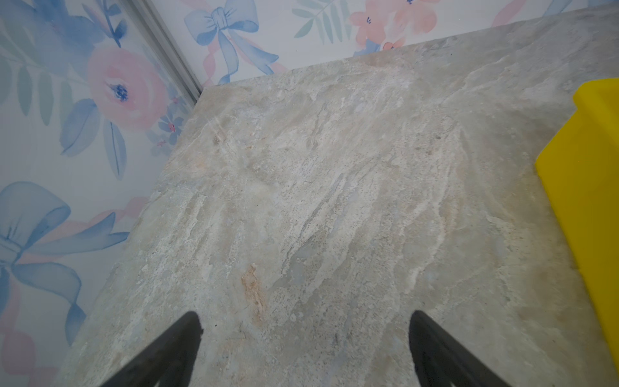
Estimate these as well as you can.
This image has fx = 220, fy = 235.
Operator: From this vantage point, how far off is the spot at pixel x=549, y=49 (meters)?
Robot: Approximately 0.307 metres.
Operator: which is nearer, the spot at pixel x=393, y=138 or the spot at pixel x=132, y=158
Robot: Looks like the spot at pixel x=393, y=138.
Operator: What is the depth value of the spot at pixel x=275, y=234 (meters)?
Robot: I'd estimate 0.249 metres.
